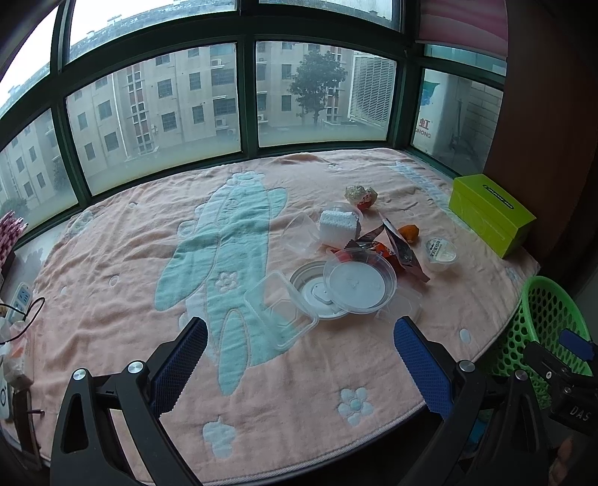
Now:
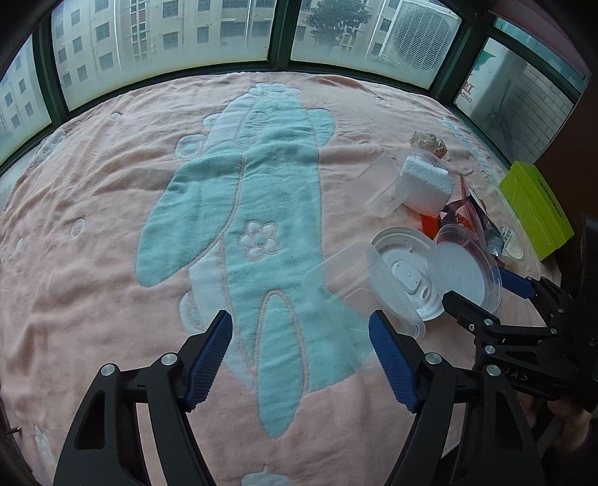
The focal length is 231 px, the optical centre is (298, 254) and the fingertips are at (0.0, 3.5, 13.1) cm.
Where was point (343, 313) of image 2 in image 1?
[272, 318]
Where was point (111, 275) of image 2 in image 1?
[138, 305]
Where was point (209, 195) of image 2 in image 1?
[198, 259]
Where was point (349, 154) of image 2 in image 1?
[291, 220]
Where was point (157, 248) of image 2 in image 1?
[167, 290]
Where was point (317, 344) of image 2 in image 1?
[257, 337]
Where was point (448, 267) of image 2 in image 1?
[343, 280]
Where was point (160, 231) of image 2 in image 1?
[169, 281]
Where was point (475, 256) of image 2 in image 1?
[379, 268]
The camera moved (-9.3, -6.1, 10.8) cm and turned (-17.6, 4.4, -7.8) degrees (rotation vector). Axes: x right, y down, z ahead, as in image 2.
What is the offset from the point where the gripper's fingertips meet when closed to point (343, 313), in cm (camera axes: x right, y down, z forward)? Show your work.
Match in image 1: (272, 318)
Lens distortion: small
Without the rotation = (272, 318) rotated by (17.6, -4.4, 7.8) degrees = (251, 241)
Shift in x = 251 - 343 = -92 px
Pixels from centre = 251 - 298 = -47 px
Depth = (focal length * move right - pixels from centre * move ahead) / shift = (231 * (-9.3) - (-47) * 10.8) / (-92) = (-2148.3 - (-507.6)) / (-92) = -1640.7 / (-92) = 17.8 cm
Right of the camera: about 3.6 cm
Down from the camera: about 4.8 cm
From the fingertips = (right, down, depth) - fingertips = (3.6, 4.8, 17.8) - (0.0, 3.5, 13.1) = (3.6, 1.3, 4.7) cm
Between the fingers? no
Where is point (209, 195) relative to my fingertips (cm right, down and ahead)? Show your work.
Match in image 1: (198, 259)
Lens distortion: too large to triangulate
Estimated depth: about 21.9 cm
Right of the camera: about -9.1 cm
Down from the camera: about -6.0 cm
From the fingertips = (right, down, depth) - fingertips = (-9.1, -6.0, 21.9) - (0.0, 3.5, 13.1) = (-9.1, -9.5, 8.8) cm
Between the fingers? no
